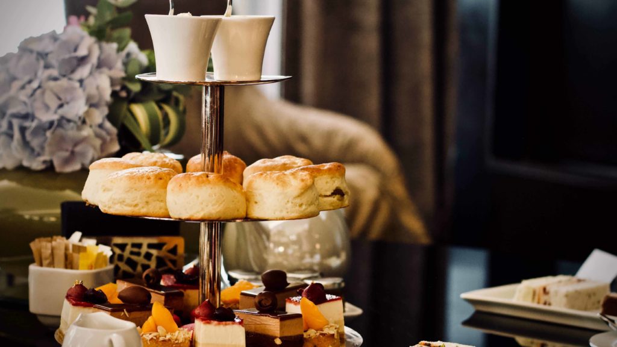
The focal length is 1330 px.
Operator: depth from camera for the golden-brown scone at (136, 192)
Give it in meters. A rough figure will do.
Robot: 1.13 meters
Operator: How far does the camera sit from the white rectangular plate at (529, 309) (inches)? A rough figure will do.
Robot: 57 inches
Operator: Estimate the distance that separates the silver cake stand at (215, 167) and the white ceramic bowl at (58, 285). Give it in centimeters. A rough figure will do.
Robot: 25 centimeters
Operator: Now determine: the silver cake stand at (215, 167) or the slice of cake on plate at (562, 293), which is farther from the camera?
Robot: the slice of cake on plate
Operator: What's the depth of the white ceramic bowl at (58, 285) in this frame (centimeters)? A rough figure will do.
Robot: 134 centimeters
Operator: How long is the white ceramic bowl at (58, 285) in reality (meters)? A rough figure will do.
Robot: 0.09 meters
